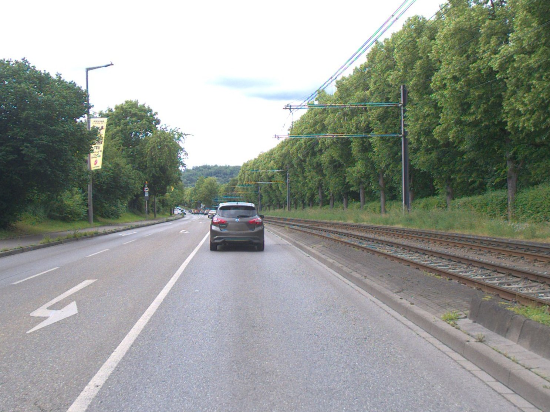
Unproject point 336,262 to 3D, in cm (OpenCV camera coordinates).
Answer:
(142, 127, 1401)

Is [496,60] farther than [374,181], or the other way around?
[374,181]

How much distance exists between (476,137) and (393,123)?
46.1 feet

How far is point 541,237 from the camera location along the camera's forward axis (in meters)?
20.8

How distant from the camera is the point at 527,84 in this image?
945 inches

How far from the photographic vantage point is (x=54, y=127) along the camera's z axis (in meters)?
26.3

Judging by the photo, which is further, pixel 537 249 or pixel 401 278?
pixel 537 249

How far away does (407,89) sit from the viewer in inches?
1493

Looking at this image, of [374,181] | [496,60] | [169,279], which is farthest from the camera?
[374,181]

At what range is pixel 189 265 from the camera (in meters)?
14.2

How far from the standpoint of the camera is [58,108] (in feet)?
86.1

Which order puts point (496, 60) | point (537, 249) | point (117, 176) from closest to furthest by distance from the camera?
point (537, 249) → point (496, 60) → point (117, 176)

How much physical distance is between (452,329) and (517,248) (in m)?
13.4

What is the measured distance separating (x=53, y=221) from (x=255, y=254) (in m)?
24.9

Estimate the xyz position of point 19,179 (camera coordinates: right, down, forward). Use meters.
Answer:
(-11.15, -1.11, 25.66)

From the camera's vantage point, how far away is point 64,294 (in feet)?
31.7

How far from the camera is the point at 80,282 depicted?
11184mm

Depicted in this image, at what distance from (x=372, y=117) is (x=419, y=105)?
7696 mm

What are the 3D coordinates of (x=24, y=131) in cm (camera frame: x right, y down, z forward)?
(-1072, -303, 2520)

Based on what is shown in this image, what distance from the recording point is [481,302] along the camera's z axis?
22.8ft

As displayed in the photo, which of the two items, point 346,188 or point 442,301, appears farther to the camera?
point 346,188

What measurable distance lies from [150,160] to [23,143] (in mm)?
50288

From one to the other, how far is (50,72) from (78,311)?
22400mm
